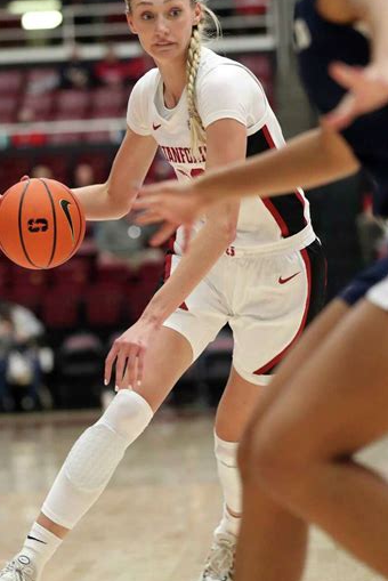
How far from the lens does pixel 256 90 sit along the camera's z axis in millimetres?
3927

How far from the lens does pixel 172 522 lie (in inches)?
233

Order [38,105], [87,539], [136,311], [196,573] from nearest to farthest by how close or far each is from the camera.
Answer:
1. [196,573]
2. [87,539]
3. [136,311]
4. [38,105]

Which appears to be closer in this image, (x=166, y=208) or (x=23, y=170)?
(x=166, y=208)

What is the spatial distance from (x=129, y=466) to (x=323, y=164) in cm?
640

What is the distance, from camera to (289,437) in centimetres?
217

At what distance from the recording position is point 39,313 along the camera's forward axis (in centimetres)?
1403

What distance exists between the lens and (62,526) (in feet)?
12.4

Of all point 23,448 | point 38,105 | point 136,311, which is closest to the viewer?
point 23,448

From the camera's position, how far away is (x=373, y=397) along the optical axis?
2.14 metres

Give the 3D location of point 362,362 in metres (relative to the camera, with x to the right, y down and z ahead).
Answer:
(0.30, 0.13, 2.15)

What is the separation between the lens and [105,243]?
1375cm

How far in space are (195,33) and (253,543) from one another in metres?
2.14

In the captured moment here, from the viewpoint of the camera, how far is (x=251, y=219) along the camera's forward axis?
4.13 meters

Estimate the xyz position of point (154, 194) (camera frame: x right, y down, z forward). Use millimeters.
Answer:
(-73, -177, 2234)

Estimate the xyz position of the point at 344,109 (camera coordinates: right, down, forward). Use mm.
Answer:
(236, -286, 1903)

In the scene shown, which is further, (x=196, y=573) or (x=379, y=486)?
(x=196, y=573)

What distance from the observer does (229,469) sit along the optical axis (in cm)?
425

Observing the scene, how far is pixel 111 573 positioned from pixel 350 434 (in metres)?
2.71

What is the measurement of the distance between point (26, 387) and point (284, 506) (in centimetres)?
1137

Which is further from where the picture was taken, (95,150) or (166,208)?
(95,150)

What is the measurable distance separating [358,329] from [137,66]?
14449 mm

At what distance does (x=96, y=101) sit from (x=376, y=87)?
47.9 ft
